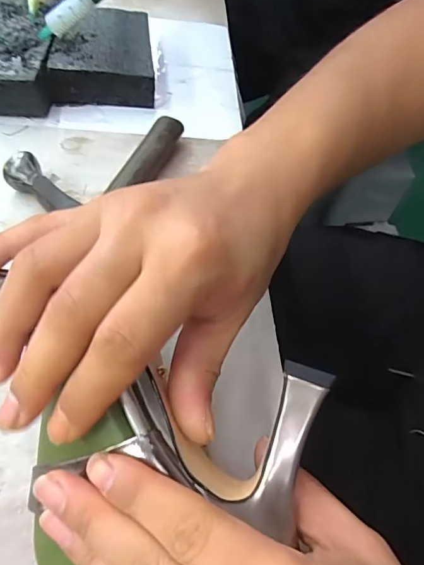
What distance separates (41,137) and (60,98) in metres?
0.042

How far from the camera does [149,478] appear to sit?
0.156 meters

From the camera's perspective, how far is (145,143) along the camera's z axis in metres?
0.332

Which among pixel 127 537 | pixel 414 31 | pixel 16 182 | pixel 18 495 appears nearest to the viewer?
pixel 127 537

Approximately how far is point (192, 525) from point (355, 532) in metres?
0.074

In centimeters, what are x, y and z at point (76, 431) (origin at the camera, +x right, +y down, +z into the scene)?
(-5.3, 5.8, 16.5)

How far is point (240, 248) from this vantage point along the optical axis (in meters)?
0.176

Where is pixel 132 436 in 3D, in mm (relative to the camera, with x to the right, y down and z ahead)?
(-33, 63, 173)

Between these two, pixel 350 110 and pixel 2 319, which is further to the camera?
pixel 350 110

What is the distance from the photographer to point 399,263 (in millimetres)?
438

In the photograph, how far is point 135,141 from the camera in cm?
36.8

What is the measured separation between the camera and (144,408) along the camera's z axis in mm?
181

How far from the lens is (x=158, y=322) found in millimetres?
158

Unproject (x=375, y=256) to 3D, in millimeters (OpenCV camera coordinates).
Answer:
(162, -25, 444)

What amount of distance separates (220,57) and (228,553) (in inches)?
16.79

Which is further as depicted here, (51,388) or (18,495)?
(18,495)

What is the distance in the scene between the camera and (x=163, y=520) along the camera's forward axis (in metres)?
0.148

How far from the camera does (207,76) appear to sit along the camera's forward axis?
1.359ft

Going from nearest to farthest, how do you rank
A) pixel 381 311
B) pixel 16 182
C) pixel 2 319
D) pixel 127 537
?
pixel 127 537 → pixel 2 319 → pixel 16 182 → pixel 381 311

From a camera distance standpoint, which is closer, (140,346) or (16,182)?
(140,346)

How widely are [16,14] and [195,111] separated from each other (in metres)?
0.184

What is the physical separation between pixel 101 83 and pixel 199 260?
271mm

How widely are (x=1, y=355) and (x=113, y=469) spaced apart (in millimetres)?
66
